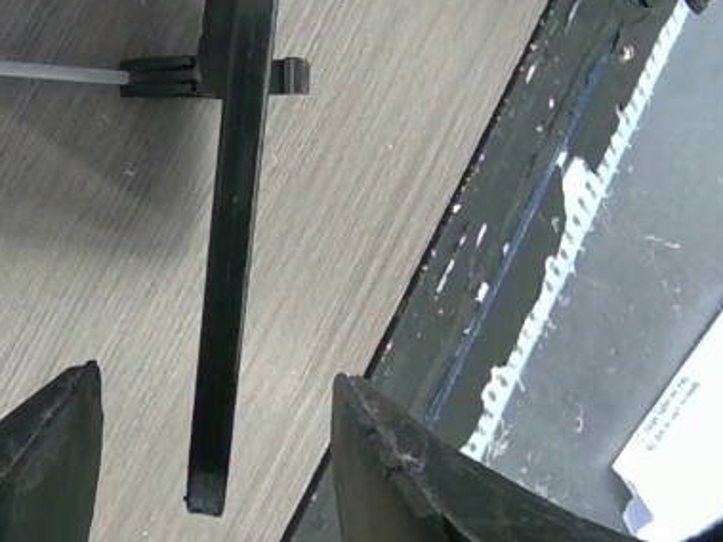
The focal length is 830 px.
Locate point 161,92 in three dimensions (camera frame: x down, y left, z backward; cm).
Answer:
(-6.5, 7.3, -29.5)

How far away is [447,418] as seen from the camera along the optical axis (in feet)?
1.576

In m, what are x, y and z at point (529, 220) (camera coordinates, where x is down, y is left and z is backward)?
(-0.029, -0.095, -0.501)

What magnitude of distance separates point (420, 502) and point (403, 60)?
33.3cm

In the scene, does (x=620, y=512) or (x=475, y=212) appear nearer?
(x=475, y=212)

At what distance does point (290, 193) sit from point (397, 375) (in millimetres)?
130

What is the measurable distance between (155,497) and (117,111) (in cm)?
16.2

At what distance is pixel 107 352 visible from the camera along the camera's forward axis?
0.307 meters

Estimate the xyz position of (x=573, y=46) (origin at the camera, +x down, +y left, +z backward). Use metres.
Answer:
(-0.128, -0.118, -0.498)

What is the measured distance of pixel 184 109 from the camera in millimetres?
310

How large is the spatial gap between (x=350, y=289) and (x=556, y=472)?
0.268 m

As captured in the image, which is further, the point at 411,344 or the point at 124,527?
the point at 411,344

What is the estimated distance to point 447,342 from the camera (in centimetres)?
46.9

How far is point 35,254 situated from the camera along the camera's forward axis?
0.906 feet

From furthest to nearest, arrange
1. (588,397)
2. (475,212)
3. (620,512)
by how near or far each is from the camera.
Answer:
(620,512) → (588,397) → (475,212)

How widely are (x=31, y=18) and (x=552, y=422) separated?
1.421 ft

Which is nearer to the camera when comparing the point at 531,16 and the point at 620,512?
the point at 531,16

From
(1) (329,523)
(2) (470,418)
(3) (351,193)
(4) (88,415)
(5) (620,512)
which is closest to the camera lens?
(4) (88,415)

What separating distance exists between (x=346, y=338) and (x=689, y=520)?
48.7 cm

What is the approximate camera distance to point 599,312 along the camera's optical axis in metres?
0.589

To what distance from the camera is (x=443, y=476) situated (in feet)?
0.313

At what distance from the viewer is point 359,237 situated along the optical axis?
39.9cm

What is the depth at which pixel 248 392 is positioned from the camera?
14.43 inches
